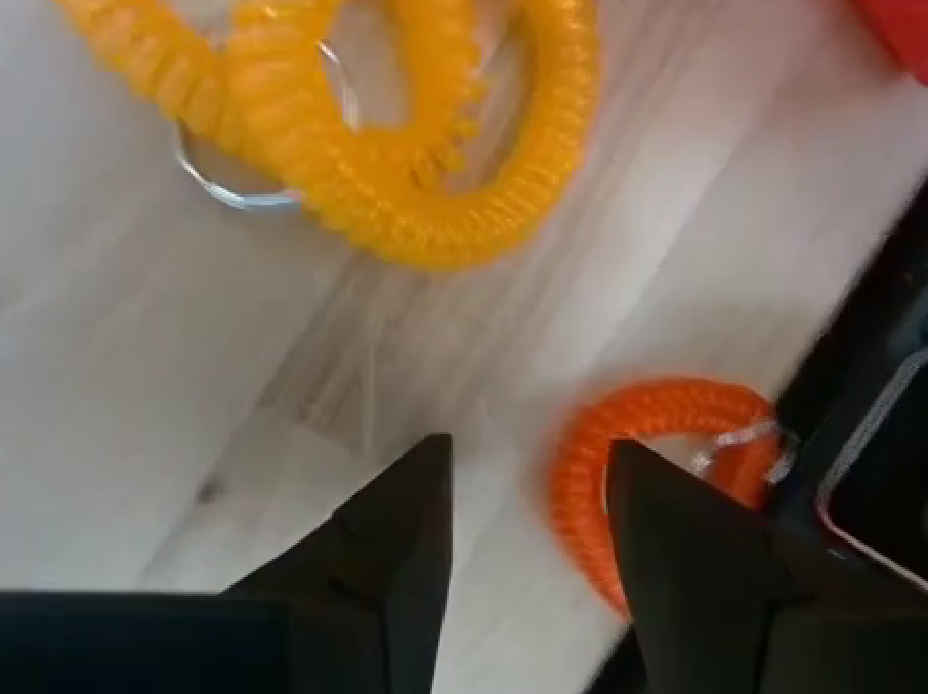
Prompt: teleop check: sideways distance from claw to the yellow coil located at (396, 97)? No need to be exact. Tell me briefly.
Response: Around 2 centimetres left.

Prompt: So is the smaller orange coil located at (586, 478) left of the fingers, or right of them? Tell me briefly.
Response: Right, no doubt.

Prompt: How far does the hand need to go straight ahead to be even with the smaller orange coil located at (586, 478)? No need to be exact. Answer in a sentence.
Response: It's 1 centimetre.

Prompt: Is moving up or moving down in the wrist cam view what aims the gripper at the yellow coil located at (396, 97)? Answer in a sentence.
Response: Shift up, then it points at the yellow coil located at (396, 97).

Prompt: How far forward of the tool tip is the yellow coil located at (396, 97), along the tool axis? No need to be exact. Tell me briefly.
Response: 1 centimetre ahead.

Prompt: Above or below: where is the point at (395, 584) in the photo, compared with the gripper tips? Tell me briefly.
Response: The point at (395, 584) appears below the gripper tips in the photo.

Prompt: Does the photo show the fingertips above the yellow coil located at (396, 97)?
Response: No.

